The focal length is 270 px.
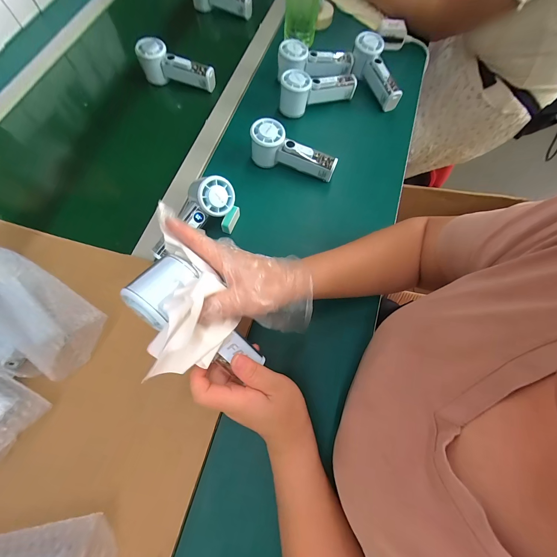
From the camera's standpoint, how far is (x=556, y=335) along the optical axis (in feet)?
0.581

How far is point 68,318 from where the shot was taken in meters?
0.318

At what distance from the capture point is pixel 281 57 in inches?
20.41

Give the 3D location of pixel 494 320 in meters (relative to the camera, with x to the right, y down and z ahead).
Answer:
(0.166, 0.032, 0.207)

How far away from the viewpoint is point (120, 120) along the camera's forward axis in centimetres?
99.9

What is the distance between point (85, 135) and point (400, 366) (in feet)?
4.192

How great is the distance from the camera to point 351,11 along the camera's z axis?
2.175 ft

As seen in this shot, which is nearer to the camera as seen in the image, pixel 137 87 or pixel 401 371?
pixel 401 371

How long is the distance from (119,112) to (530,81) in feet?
3.957

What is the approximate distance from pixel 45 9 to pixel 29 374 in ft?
2.934

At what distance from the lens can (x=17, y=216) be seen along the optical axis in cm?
111.1

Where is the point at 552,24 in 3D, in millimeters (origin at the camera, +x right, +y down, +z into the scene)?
(552, -510, 543)

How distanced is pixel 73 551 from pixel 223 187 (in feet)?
1.415

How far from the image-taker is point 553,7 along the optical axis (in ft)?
1.690

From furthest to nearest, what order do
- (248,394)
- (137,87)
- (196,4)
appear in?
(137,87) > (196,4) > (248,394)

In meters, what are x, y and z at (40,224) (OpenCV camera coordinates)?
(-1.037, -0.234, 1.179)

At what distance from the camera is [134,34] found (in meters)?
0.763

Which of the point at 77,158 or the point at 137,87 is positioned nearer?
the point at 137,87

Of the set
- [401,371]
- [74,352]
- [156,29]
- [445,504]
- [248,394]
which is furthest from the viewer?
[156,29]

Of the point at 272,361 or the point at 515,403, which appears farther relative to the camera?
the point at 272,361

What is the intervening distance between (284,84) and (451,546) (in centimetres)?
61.1

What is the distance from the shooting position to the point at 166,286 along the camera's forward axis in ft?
0.805

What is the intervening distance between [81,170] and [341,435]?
1.347 m
